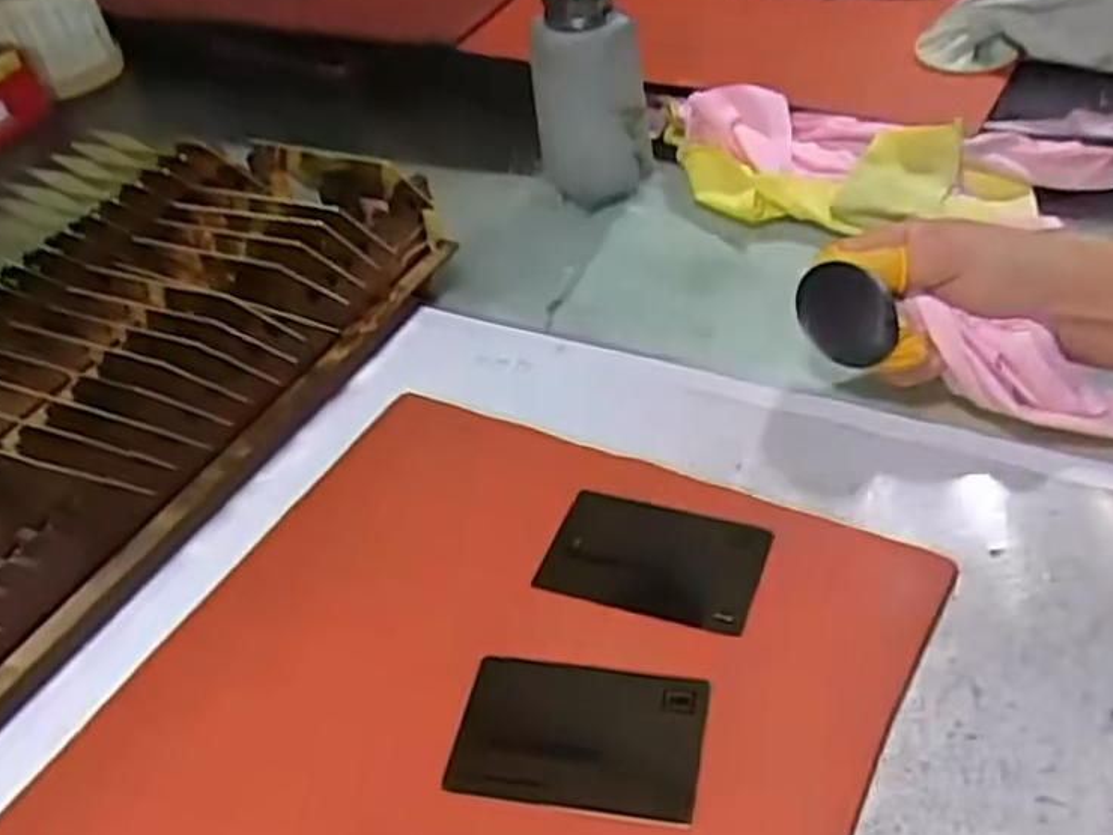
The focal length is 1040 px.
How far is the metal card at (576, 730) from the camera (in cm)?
35.5
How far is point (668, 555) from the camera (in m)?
0.41
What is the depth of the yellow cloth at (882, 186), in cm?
58.1
